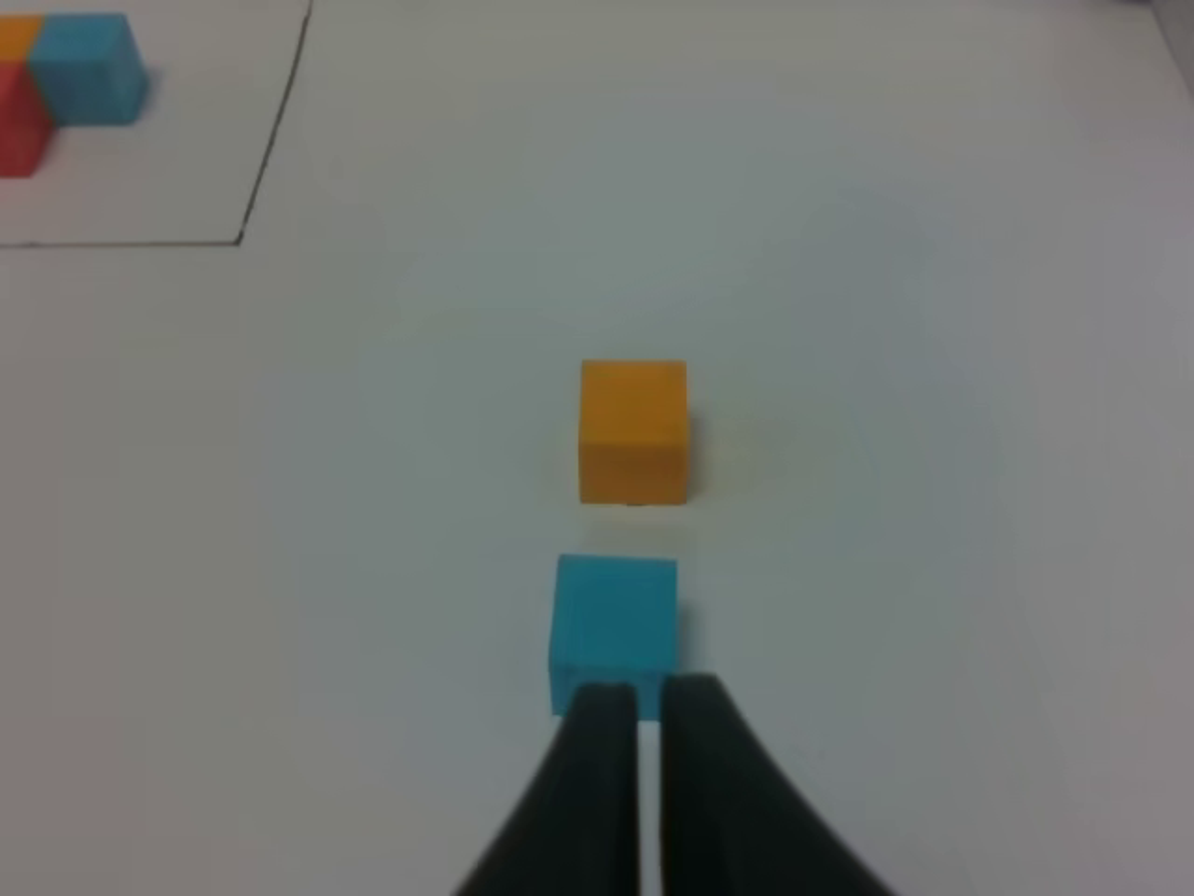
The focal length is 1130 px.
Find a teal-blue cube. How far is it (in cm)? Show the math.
Position in the image: (616, 624)
Edges: (550, 632), (677, 640)
Span in the image = √((677 - 550)² + (640 - 632)²) = 127 px
Physical span ≈ 4.1 cm
Depth = focal length × physical span / span in the image = 1130 × 4.1 / 127 = 36.5 cm
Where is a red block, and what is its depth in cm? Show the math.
Position in the image: (27, 126)
Edges: (27, 68), (27, 176)
Span in the image = 176 - 68 = 108 px
Physical span ≈ 5.2 cm
Depth = focal length × physical span / span in the image = 1130 × 5.2 / 108 = 54.4 cm
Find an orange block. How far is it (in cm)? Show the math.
Position in the image: (631, 400)
Edges: (634, 361), (634, 503)
Span in the image = 503 - 361 = 142 px
Physical span ≈ 5.5 cm
Depth = focal length × physical span / span in the image = 1130 × 5.5 / 142 = 43.8 cm
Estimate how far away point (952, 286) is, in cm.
51.6
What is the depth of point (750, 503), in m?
0.443
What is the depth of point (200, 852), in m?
0.359
